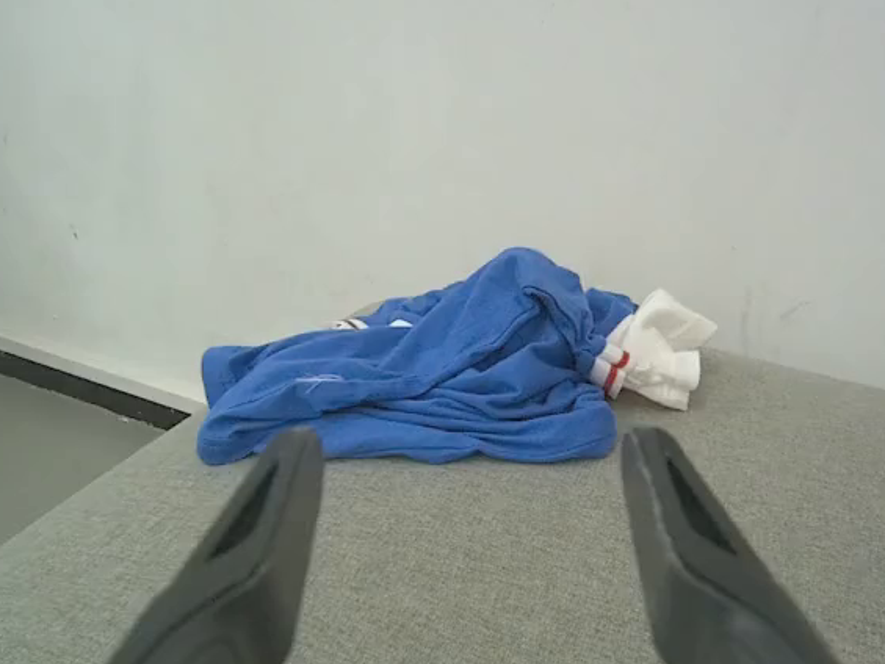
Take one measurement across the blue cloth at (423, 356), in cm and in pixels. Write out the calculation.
True size ≈ 23.2 cm
Edges: (203, 359), (600, 354)
Size in pixels = sqrt((600 - 203)^2 + (359 - 354)^2) = 397 px
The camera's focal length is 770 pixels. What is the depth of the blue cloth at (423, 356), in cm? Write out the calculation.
Depth = focal length * true size / size in pixels = 770 * 23.2 / 397 = 45.0 cm
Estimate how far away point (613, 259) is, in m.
0.73
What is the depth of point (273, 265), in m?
0.90
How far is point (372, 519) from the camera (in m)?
0.36
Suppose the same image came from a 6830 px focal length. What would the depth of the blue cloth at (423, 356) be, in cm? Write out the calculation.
Depth = focal length * true size / size in pixels = 6830 * 23.2 / 397 = 399.1 cm
